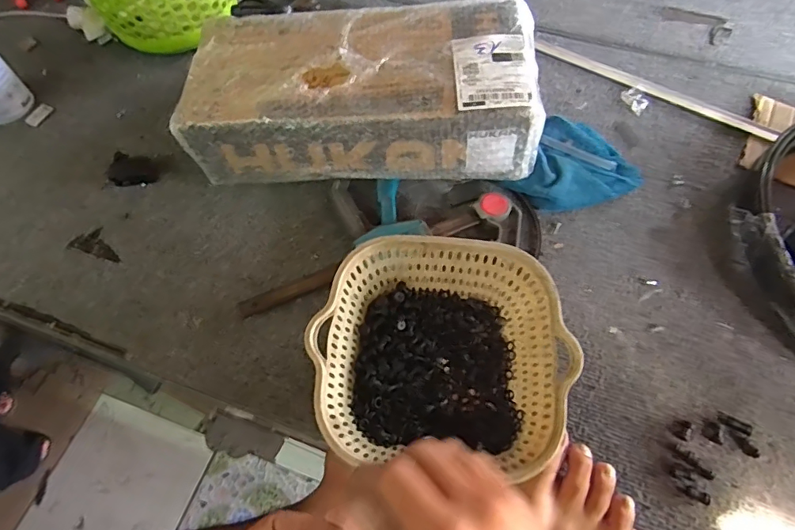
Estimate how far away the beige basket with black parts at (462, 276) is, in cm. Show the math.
Edge pixels: (305, 351), (584, 353)
Real span ≈ 24.2 cm
Apparent span = √((584 - 305)² + (353 - 351)²) = 279 px
Focal length ≈ 490 px
Distance from the camera = focal length × real span / apparent span = 490 × 24.2 / 279 = 42.5 cm
